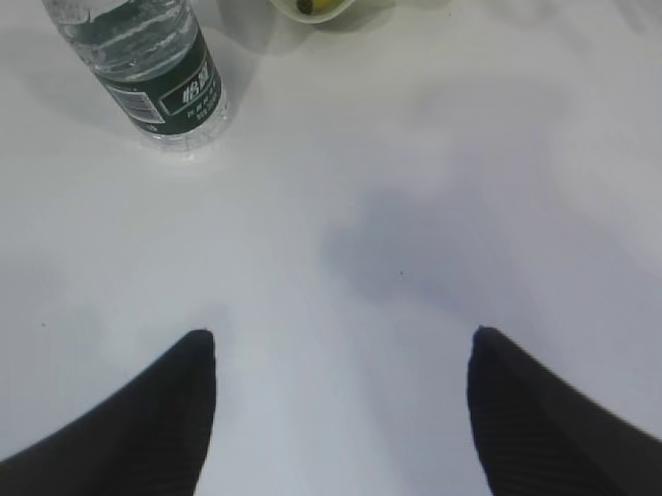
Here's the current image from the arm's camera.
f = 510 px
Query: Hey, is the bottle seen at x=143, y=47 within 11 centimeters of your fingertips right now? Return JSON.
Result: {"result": false}
